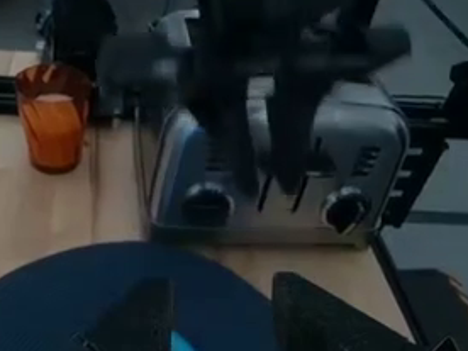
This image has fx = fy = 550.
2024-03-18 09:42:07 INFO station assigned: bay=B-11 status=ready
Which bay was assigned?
Bay B-11
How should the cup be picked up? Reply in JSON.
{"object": "cup", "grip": "gently around the sides", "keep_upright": true, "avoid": "squeezing hard or tipping"}
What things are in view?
A metal toaster, an orange cup, a dark blue round object, a wooden surface and dark blurry gripper parts are in view.
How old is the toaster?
I can't tell the toaster's age from a photo.
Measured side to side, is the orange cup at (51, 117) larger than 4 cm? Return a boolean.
true
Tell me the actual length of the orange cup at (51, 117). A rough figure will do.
about 14 cm
